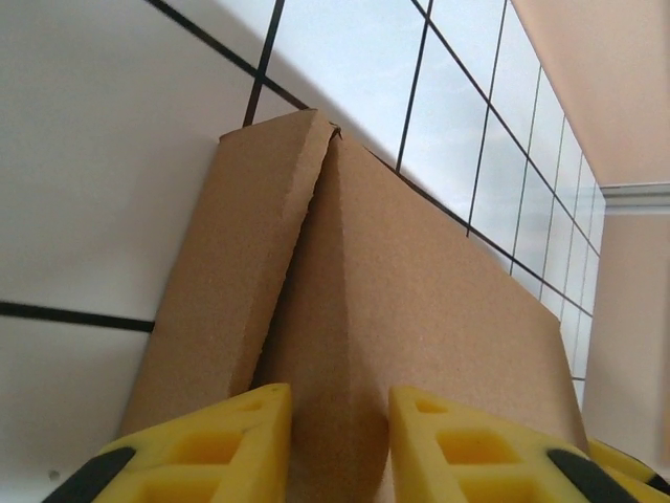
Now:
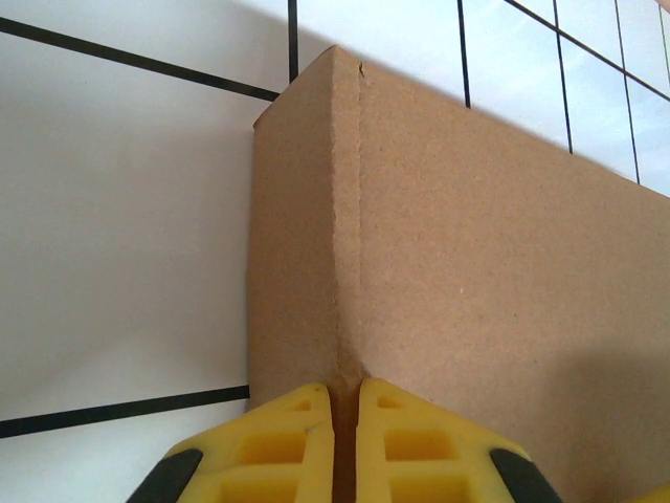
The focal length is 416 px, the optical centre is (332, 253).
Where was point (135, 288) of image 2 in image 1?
[59, 195]
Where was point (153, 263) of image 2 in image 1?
[84, 176]
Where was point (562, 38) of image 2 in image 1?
[491, 111]
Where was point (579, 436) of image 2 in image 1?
hidden
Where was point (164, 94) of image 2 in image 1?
[142, 22]
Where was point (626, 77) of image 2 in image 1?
[528, 161]
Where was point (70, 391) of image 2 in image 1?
out of view
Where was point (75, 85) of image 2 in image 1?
out of view
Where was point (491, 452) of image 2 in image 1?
on the gripper
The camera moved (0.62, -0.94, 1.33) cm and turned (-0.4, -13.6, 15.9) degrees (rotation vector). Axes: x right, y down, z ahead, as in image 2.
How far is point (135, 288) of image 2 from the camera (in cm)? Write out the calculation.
Same point in image 1: (59, 195)
Lens distortion: small
Without the rotation = (59, 195) rotated by (0.4, 13.6, -15.9) degrees = (177, 254)
Shift in x = 177 − 135 = 42 px
Pixels from centre = 177 − 332 = -155 px
Depth = (focal length × move right − pixels from centre × move ahead) ÷ shift = (416 × 0.62 − (-155) × 1.33) ÷ 42 = (257.92 − (-206.15)) ÷ 42 = 464.07 ÷ 42 = 11.0 cm
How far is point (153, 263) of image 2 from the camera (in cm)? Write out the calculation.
Same point in image 1: (84, 176)
Lens distortion: small
Without the rotation = (84, 176) rotated by (0.4, 13.6, -15.9) degrees = (192, 232)
Shift in x = 192 − 153 = 39 px
Pixels from centre = 192 − 332 = -140 px
Depth = (focal length × move right − pixels from centre × move ahead) ÷ shift = (416 × 0.62 − (-140) × 1.33) ÷ 39 = (257.92 − (-186.2)) ÷ 39 = 444.12 ÷ 39 = 11.4 cm
